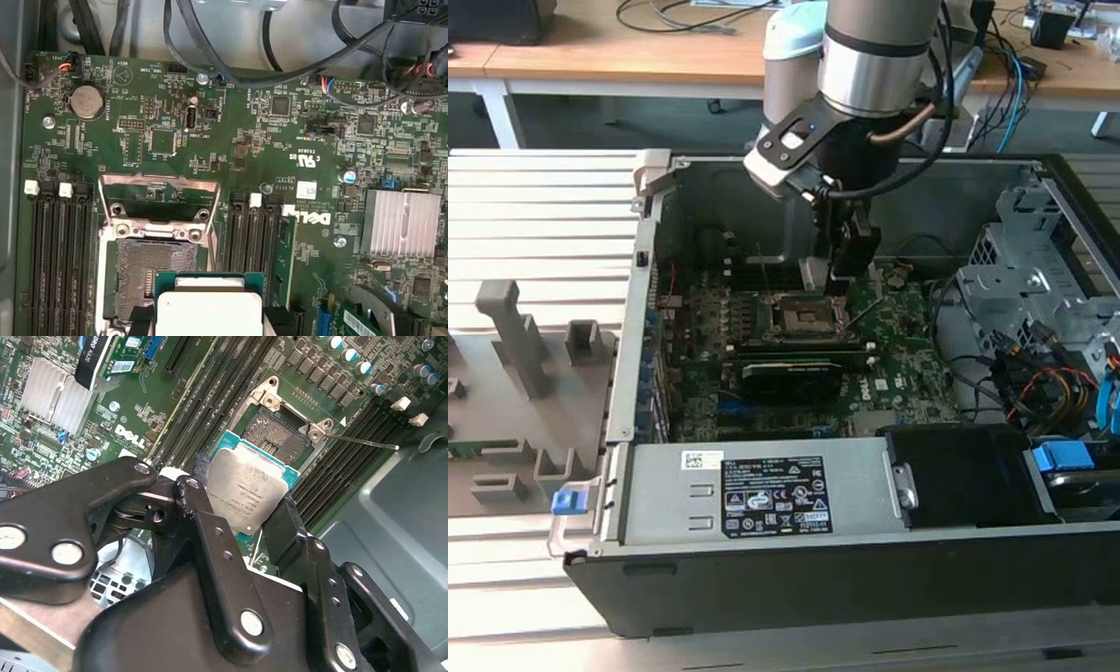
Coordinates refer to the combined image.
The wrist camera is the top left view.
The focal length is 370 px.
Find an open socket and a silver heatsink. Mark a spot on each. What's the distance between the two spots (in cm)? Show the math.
Open socket: pixel (143, 273), depth: about 24.1 cm
Silver heatsink: pixel (398, 223), depth: about 23.9 cm
Gap in the image plane: about 17.0 cm
Depth gap = 24.1 - 23.9 = 0.2 cm
Distance = sqrt(gap in the image plane^2 + depth gap^2) = sqrt(17.0^2 + 0.2^2) = 17.0 cm
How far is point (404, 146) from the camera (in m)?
0.247
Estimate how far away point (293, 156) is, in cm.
24.4
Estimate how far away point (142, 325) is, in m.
0.129
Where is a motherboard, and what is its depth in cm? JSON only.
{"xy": [170, 137], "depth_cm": 24.0}
